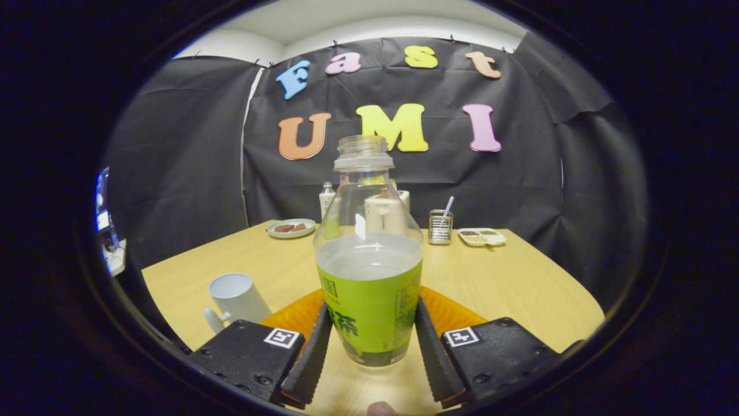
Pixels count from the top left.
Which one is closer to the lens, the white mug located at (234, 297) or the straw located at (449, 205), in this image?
The white mug.
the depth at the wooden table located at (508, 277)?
291 millimeters.
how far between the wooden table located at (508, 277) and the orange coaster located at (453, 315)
316 millimeters.
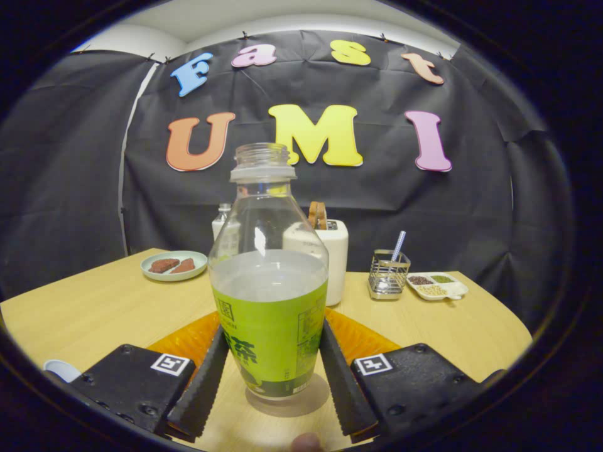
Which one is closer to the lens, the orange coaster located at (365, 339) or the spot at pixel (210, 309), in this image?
The orange coaster located at (365, 339).
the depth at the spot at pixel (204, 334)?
98 millimeters.
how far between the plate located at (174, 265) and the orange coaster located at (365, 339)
589 millimeters.
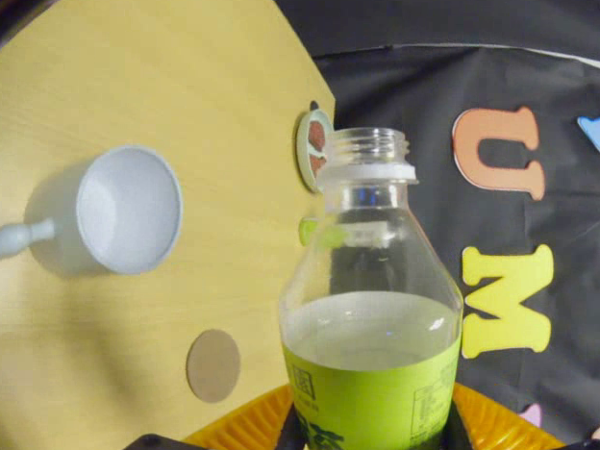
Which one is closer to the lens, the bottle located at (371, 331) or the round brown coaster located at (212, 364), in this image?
The bottle.
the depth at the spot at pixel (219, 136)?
442 millimeters.
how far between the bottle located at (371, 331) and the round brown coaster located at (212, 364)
358 millimeters.
